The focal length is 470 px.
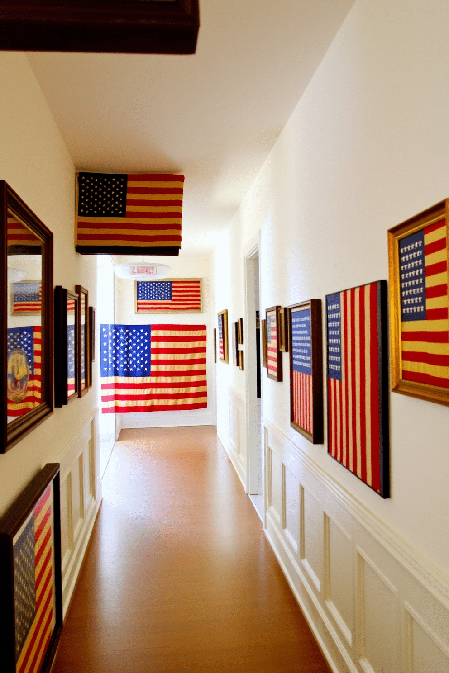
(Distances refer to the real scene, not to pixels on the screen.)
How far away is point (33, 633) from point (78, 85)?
2.61m

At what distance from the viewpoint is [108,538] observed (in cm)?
377

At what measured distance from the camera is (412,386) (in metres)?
1.45

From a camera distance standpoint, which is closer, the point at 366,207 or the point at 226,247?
the point at 366,207

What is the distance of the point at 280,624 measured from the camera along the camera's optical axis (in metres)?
2.60

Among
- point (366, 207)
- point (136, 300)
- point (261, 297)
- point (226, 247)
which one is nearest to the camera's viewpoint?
point (366, 207)

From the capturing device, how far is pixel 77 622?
2670 mm

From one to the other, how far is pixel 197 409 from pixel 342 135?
22.3 feet

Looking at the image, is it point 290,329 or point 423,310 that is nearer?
point 423,310

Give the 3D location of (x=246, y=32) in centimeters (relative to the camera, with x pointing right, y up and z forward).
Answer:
(10, 133, 205)

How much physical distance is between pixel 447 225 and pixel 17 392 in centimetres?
160

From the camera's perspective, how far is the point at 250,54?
7.30 ft

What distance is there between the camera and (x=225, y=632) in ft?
8.35

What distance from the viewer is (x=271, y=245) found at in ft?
11.5

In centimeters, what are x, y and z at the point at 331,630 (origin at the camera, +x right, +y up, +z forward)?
(51, -141, 224)

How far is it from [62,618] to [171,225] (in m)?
2.73

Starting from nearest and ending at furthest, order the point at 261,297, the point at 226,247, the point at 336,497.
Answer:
the point at 336,497, the point at 261,297, the point at 226,247

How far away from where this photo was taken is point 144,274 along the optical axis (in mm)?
5789

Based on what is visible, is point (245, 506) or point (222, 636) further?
point (245, 506)

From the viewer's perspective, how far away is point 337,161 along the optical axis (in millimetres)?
2121

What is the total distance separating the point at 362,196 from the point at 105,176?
2.46m

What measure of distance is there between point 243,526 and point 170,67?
11.1 feet

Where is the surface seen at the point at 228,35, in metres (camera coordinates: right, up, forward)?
(0.02, 1.33, 2.07)
